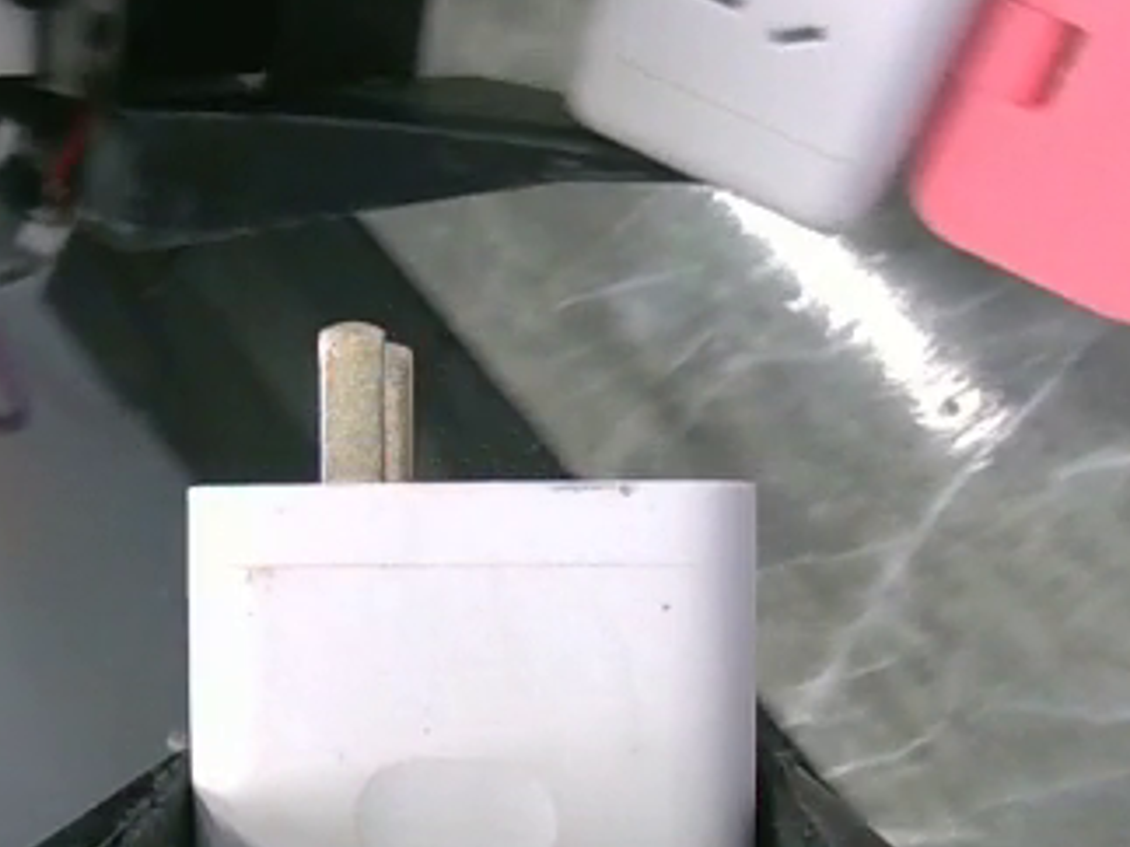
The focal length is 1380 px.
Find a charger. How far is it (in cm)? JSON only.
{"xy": [477, 691], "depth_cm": 12.4}
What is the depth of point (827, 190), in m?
0.227
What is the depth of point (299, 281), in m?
0.468
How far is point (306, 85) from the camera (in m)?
0.245
